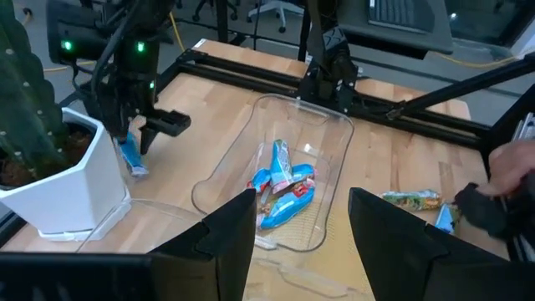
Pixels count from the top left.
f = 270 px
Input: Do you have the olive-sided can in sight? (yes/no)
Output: No
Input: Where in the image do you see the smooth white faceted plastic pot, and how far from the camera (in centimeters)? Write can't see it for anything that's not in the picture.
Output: (63, 179), 30 centimetres
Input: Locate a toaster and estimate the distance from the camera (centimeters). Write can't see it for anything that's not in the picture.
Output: can't see it
